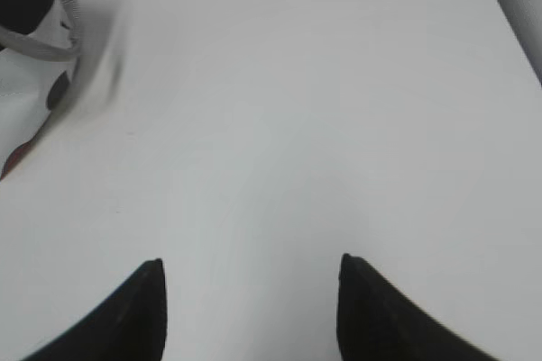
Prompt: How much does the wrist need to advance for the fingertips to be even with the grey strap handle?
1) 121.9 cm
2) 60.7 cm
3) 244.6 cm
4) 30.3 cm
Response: 4

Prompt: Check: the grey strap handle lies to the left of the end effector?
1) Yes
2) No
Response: 1

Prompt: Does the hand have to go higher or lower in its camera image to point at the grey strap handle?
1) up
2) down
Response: 1

